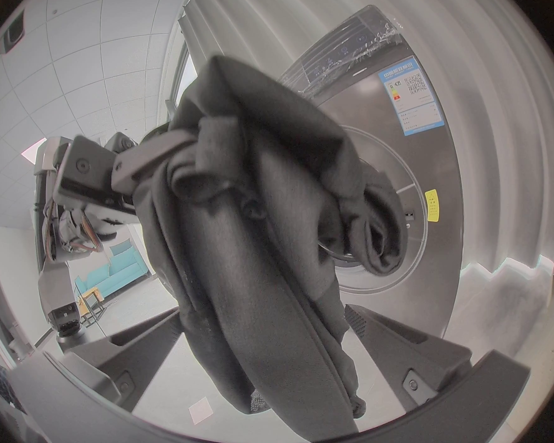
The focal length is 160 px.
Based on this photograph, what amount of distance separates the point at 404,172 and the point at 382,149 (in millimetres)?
56

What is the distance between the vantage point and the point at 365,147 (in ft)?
0.856

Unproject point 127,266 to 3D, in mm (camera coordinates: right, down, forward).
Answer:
(-3050, 915, 2492)

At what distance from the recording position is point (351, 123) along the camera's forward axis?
25.5 centimetres

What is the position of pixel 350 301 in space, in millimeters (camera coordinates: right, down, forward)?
(225, 240, 443)

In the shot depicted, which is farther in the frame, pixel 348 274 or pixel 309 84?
pixel 348 274

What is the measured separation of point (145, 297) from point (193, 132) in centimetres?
337.0

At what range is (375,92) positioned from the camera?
19.7cm

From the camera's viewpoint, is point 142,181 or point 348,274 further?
point 348,274

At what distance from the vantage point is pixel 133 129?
7.435ft

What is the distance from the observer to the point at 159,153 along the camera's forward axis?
0.080 m

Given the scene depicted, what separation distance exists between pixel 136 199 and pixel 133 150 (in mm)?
34

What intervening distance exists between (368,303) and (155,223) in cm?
50.9

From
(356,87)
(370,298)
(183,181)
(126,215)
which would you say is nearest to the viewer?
(183,181)

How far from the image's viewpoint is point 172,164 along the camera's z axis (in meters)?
0.070

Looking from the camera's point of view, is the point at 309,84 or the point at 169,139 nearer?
the point at 169,139

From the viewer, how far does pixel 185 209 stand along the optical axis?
7.4 centimetres

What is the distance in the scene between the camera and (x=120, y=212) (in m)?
0.092

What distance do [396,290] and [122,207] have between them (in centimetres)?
48.8

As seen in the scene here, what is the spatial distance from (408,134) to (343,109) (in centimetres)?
12.0

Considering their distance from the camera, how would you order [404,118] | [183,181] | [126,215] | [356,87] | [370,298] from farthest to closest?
[370,298]
[356,87]
[404,118]
[126,215]
[183,181]

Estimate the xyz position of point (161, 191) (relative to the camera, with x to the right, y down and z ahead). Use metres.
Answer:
(-0.057, -0.015, 0.069)

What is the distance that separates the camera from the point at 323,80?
23.8cm
